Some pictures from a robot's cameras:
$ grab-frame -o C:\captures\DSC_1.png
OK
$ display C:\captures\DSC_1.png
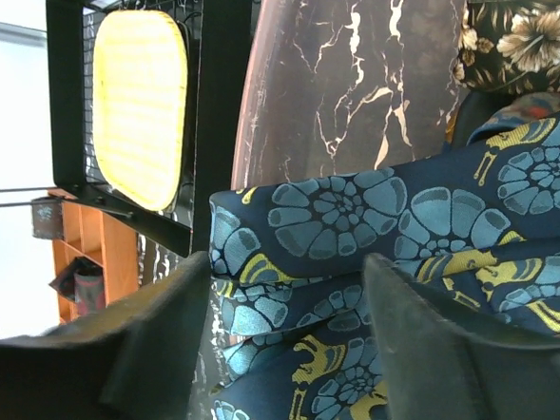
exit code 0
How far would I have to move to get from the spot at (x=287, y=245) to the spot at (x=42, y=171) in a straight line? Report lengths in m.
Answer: 0.839 metres.
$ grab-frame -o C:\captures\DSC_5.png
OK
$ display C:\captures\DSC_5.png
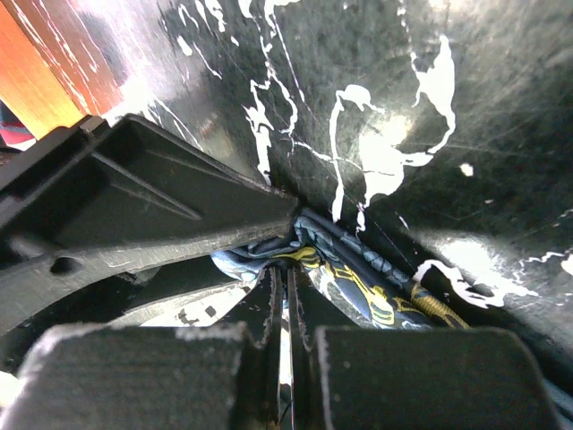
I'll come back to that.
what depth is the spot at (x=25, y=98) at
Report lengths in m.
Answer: 0.320 metres.
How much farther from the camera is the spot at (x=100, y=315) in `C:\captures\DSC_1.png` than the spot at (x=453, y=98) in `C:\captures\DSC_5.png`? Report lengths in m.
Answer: 0.025 metres.
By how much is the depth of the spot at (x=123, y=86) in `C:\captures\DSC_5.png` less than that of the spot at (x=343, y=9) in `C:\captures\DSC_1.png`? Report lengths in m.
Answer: 0.087 metres.
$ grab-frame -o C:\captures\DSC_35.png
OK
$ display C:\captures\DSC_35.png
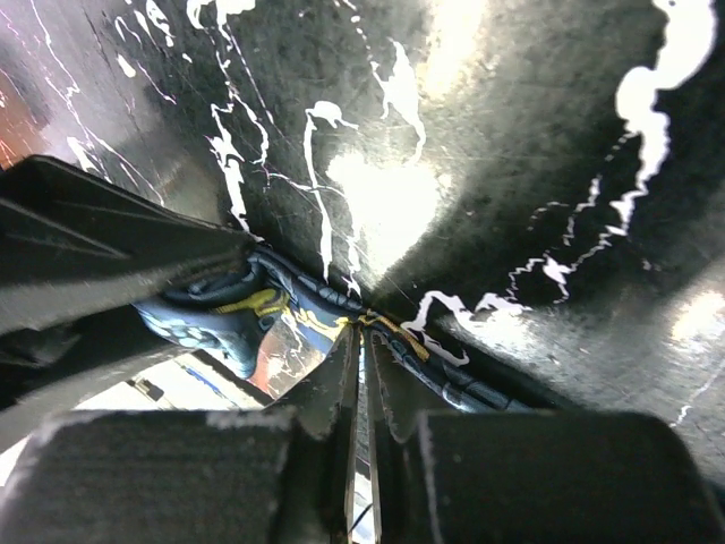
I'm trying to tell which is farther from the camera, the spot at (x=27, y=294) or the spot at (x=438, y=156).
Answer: The spot at (x=27, y=294).
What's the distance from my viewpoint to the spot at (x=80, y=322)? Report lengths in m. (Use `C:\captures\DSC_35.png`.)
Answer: 0.154 metres.
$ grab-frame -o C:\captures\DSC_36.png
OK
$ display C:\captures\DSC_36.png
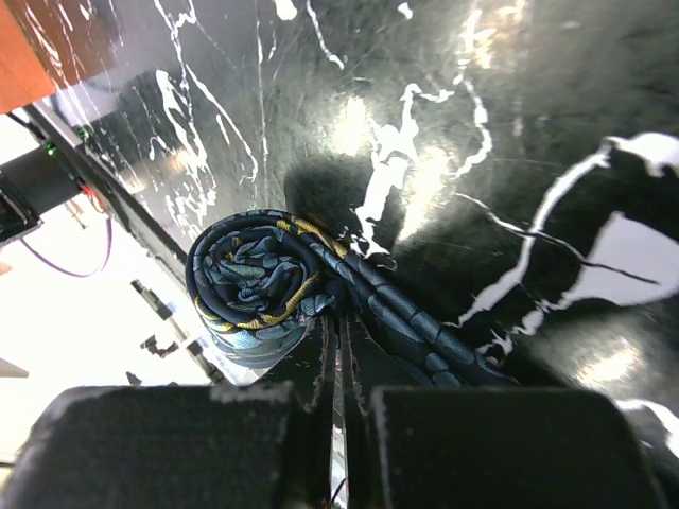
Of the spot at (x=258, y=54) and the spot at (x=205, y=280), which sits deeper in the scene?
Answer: The spot at (x=205, y=280).
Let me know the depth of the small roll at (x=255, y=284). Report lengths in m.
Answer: 0.131 metres.
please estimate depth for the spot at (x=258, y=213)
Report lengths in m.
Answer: 0.140 metres.
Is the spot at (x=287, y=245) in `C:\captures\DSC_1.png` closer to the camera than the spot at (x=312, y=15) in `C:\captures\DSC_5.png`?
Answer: No.
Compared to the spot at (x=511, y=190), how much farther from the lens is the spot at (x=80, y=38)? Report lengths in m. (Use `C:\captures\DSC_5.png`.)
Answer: 0.127 metres.
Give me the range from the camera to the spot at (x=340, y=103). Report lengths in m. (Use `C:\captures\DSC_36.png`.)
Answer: 0.090 metres.
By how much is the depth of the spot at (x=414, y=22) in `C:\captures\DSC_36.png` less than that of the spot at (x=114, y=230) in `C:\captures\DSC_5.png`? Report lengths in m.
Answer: 0.053 metres.
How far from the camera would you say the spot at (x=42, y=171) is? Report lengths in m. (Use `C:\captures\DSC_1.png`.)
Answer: 0.801 metres.
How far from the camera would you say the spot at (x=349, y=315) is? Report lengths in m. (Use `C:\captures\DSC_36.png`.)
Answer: 0.131 metres.
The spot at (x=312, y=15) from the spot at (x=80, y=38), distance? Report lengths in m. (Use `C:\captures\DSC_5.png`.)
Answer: 0.182 metres.
